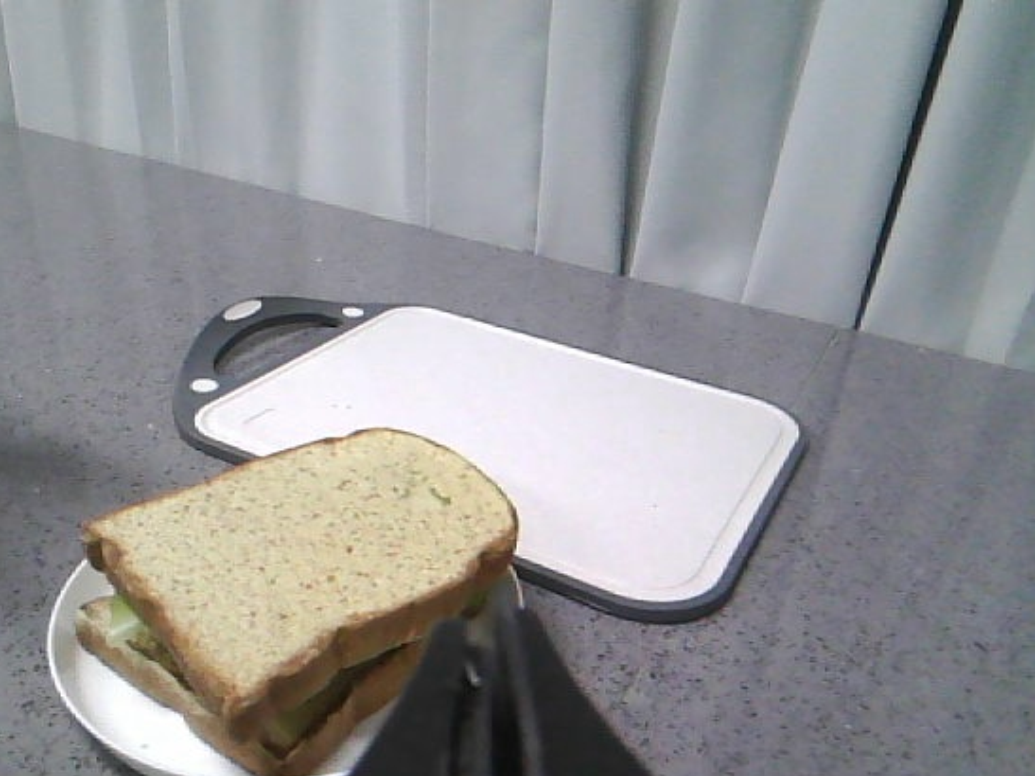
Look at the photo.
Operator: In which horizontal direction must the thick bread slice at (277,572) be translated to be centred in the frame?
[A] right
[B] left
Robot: [A]
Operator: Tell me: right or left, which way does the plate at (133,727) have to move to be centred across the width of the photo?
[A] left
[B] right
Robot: [B]
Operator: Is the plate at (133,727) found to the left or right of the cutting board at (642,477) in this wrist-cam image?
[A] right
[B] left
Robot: [B]
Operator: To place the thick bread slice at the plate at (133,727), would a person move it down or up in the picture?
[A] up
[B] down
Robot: [B]
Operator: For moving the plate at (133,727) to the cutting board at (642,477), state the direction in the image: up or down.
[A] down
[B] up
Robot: [B]
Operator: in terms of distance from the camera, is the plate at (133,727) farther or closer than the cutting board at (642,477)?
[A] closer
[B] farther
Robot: [A]
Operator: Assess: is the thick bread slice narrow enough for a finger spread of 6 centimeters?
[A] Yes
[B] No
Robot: [B]
